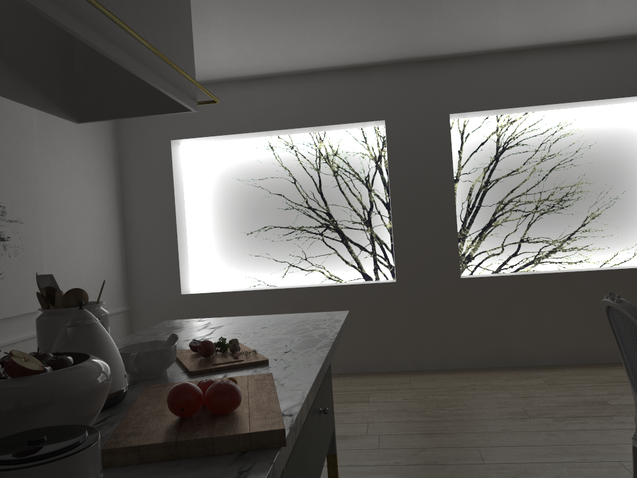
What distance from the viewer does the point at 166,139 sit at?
450 centimetres

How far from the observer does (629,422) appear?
2864mm

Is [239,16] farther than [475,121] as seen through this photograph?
No

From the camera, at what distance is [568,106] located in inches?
167

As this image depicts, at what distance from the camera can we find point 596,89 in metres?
4.09

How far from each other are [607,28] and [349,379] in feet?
10.1

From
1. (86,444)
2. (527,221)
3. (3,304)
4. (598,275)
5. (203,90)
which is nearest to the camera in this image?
(86,444)

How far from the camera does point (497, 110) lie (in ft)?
13.8

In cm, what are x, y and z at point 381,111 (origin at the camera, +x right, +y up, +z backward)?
(49, 99, -429)

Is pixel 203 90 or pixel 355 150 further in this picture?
pixel 355 150

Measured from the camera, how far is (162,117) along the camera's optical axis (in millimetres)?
4507

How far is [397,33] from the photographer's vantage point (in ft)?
11.9

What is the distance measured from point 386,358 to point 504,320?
943 millimetres

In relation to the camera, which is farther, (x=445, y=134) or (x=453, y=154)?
(x=453, y=154)

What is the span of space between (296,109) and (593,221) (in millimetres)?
2573

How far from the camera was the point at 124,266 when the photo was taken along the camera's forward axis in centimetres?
452

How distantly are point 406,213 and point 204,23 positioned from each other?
2.00 m

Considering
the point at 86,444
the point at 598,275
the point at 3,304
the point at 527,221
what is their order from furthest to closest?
1. the point at 527,221
2. the point at 598,275
3. the point at 3,304
4. the point at 86,444

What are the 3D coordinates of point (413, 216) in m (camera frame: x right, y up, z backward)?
(0.73, 0.17, -4.26)

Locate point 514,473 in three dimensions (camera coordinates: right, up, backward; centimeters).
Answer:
(84, -100, -236)

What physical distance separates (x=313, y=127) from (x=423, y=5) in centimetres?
143

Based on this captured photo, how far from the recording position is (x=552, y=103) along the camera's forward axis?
4.13 meters

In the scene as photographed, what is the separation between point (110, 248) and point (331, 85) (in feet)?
7.05
